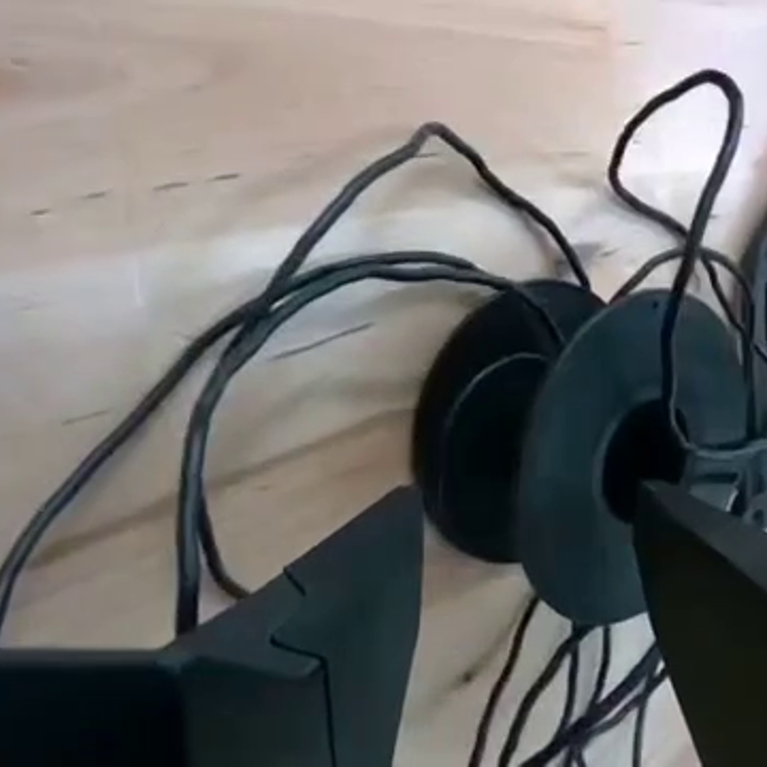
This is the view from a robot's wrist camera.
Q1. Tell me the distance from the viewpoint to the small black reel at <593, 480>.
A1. 13.1 centimetres

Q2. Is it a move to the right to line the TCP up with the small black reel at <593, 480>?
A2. yes

